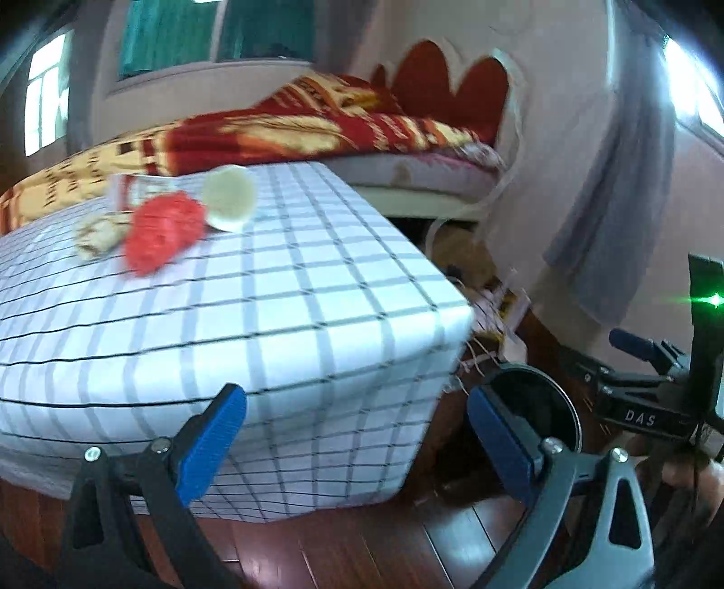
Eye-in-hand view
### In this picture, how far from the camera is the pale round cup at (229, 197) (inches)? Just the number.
10.7

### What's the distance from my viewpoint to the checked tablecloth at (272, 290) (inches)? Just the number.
8.3

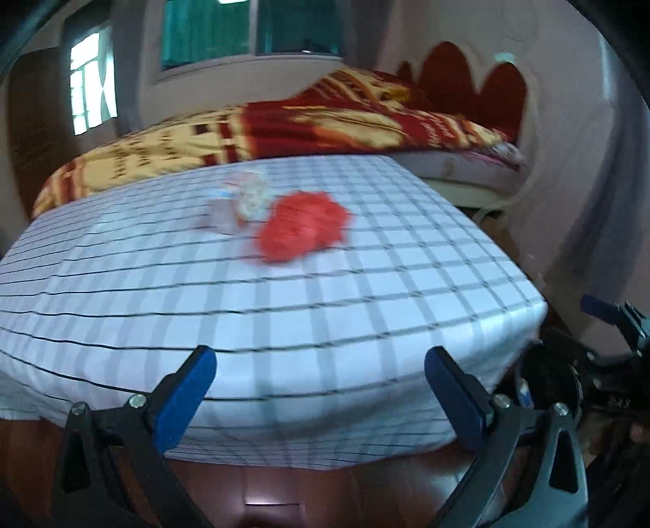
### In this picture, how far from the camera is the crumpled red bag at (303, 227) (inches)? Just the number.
9.2

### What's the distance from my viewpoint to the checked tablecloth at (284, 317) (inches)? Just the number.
7.7

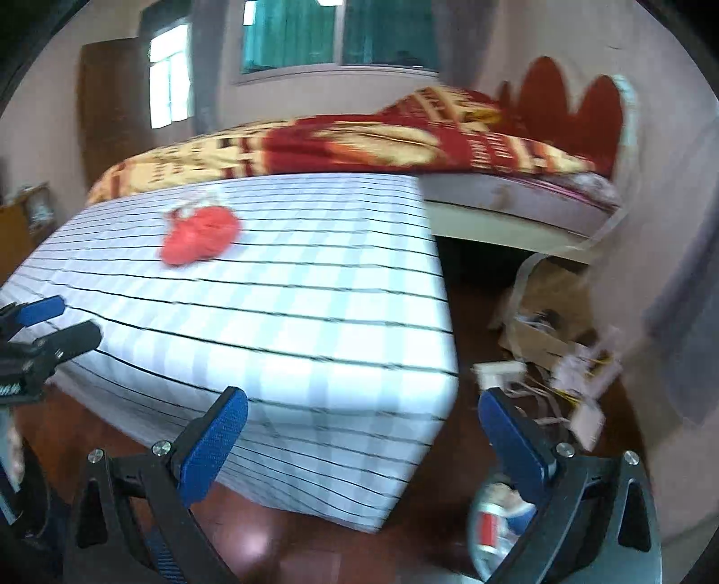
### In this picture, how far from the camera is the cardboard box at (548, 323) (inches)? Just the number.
30.6

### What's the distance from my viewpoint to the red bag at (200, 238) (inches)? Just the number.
10.3

